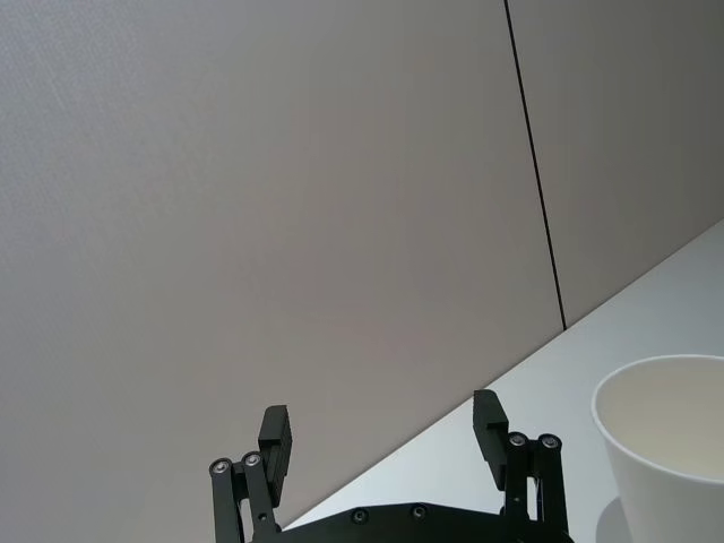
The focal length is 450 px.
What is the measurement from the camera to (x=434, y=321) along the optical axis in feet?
1.370

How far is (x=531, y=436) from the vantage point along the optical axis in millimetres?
380

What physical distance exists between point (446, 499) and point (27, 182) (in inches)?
14.11

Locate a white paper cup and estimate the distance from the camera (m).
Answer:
(666, 451), 0.246 m

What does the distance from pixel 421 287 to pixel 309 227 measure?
0.122m

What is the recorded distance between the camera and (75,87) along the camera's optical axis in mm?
262

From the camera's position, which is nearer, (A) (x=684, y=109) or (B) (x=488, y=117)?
(B) (x=488, y=117)

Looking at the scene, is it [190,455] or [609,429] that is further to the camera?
[190,455]

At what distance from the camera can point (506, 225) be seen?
1.462 ft

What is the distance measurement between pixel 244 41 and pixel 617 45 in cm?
41.8

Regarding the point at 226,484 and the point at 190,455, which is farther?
the point at 190,455

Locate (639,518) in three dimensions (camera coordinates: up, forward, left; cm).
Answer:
(-11.2, 19.6, -12.2)

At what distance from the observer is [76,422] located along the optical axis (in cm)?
28.5

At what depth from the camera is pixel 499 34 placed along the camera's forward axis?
1.344 feet

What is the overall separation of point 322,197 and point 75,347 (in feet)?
0.643

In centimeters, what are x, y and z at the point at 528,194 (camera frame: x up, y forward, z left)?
(7.3, 45.6, -16.9)

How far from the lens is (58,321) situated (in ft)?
0.898

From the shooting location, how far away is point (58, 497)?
28.5 centimetres
